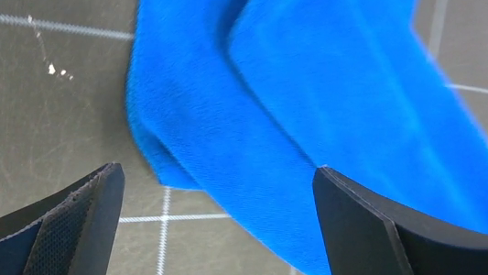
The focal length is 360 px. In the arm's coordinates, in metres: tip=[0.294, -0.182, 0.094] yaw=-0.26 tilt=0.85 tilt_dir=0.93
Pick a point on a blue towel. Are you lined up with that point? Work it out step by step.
Blue towel: pixel (281, 64)
Spot straight below the gripper: (173, 152)
Offset right in the picture: about 0.068 m
Offset up in the picture: about 0.053 m
Picture right, in the arm's axes = (cos(yaw), sin(yaw)) = (cos(-0.26), sin(-0.26)) = (0.966, -0.257)
Picture up, in the arm's axes = (-sin(yaw), cos(yaw)) = (0.257, 0.966)
Move = offset right * picture right + offset up * picture up = 0.068 * (0.966, -0.257) + 0.053 * (0.257, 0.966) = (0.079, 0.034) m
Goal = tip + move = (0.294, -0.182) + (0.079, 0.034) = (0.373, -0.148) m
Length of the move = sqrt(0.079^2 + 0.034^2) = 0.086 m
Lined up (within 0.02 m)? 0.086 >= 0.02, so no
